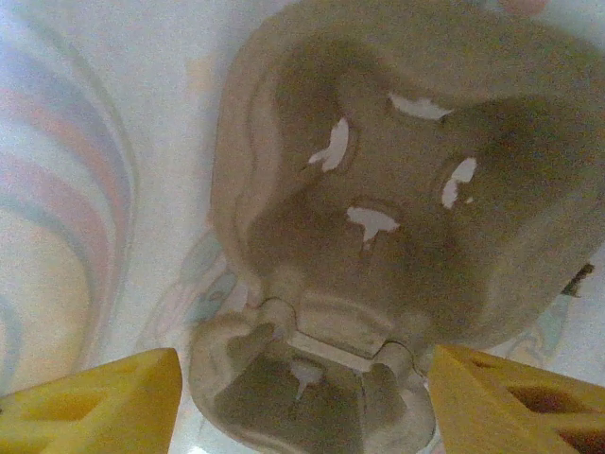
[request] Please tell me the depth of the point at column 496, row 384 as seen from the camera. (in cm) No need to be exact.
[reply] I'd estimate 7 centimetres.
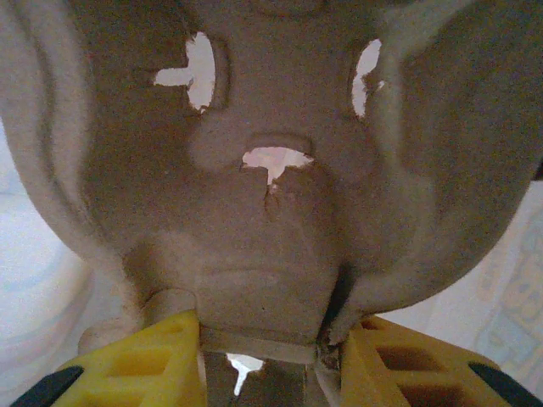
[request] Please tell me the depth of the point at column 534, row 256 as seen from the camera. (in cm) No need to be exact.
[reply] I'd estimate 26 centimetres.
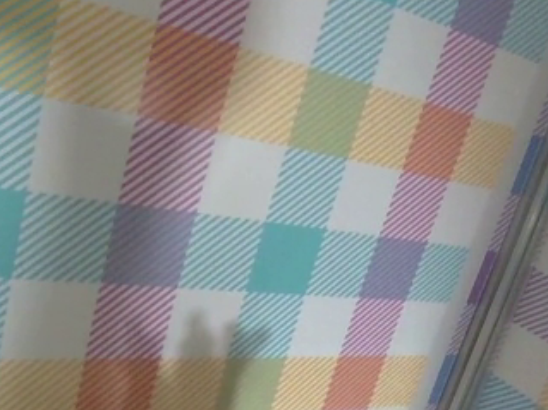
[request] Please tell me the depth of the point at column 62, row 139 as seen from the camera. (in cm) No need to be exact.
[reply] I'd estimate 63 centimetres.
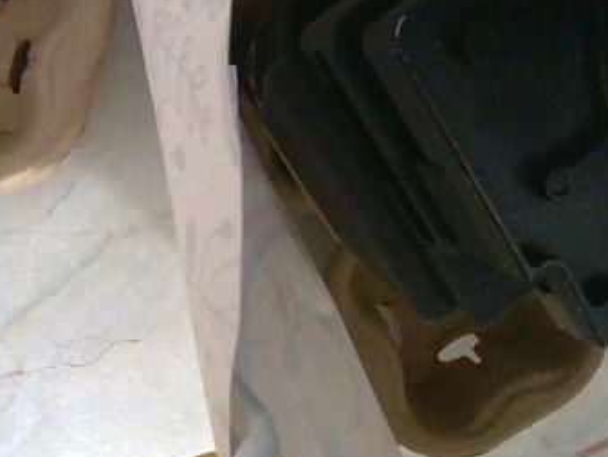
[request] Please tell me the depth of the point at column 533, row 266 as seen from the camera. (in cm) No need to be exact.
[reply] I'd estimate 10 centimetres.
